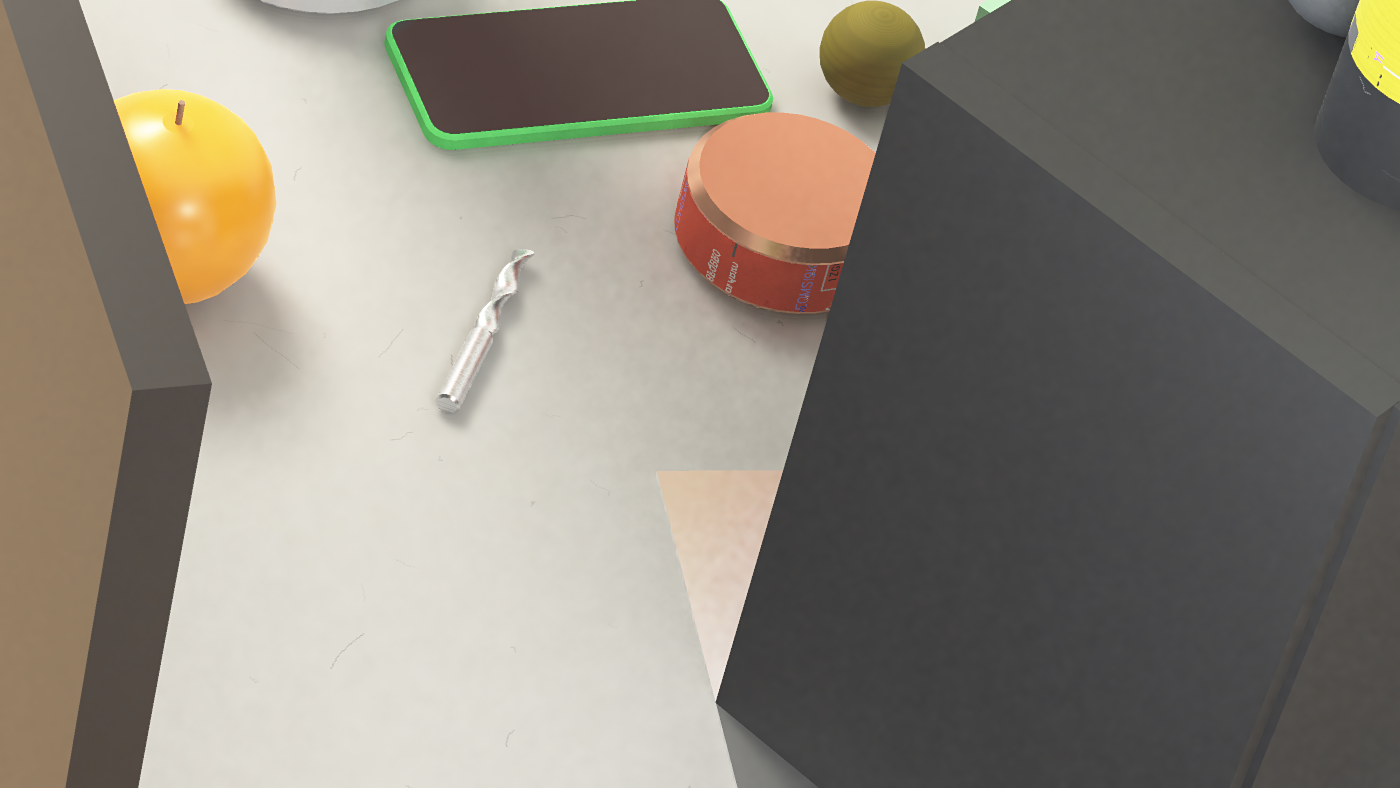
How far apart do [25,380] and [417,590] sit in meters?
0.536

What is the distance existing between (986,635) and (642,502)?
0.729 feet

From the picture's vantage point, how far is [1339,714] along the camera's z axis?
5.798ft

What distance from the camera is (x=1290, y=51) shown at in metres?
1.734

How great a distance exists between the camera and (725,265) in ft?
6.707

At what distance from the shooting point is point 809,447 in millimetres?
1805

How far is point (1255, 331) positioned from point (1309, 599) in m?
0.096

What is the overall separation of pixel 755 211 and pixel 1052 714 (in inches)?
13.05

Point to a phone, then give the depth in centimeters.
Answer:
[575,71], 212.1 centimeters

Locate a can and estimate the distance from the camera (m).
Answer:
(773, 208), 2.045 m

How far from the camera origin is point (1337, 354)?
1.633m

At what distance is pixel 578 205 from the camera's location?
207.8 centimetres

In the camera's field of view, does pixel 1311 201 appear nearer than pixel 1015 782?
Yes

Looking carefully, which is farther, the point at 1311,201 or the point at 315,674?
the point at 315,674

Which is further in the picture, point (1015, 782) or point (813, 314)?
point (813, 314)

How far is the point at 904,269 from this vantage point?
173.3cm

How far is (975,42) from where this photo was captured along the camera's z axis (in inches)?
67.19

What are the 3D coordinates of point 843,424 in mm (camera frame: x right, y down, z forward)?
(48, 10, 1788)

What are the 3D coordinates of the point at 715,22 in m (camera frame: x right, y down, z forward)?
(0.006, -0.151, 2.159)
